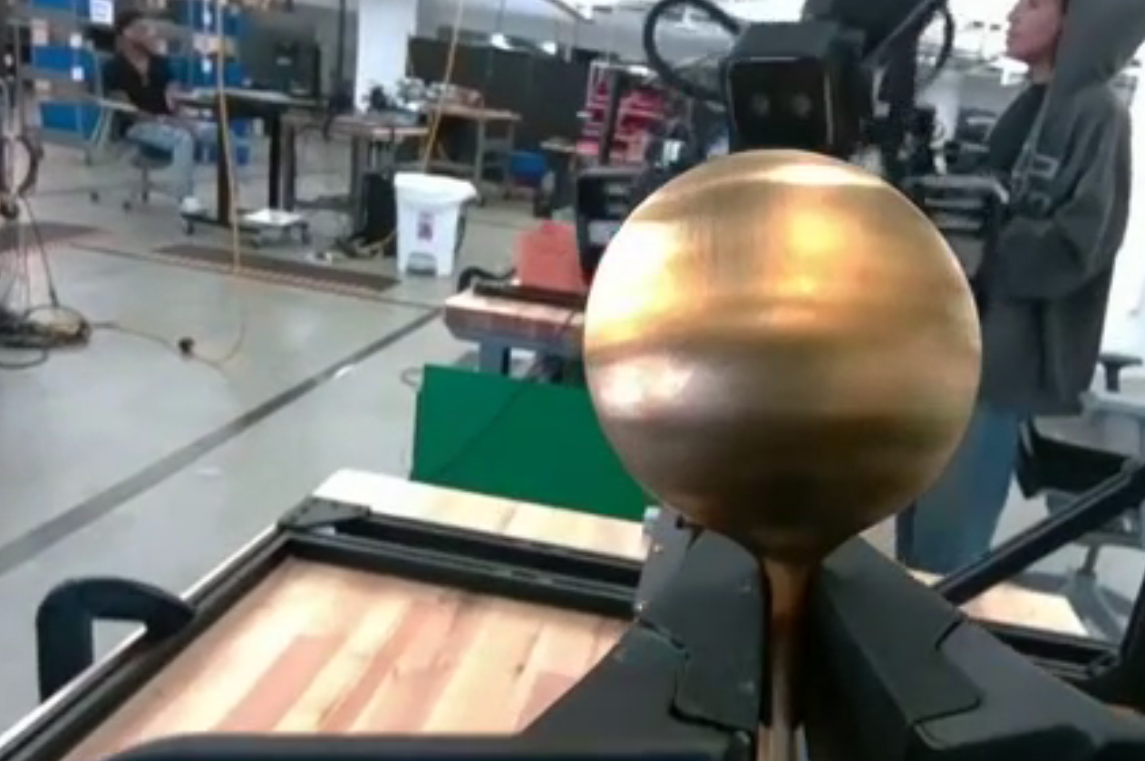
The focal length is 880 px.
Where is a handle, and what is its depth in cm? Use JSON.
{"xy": [82, 602], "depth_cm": 59.9}
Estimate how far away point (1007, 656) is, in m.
0.069
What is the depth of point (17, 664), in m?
1.844
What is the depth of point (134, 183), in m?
5.931
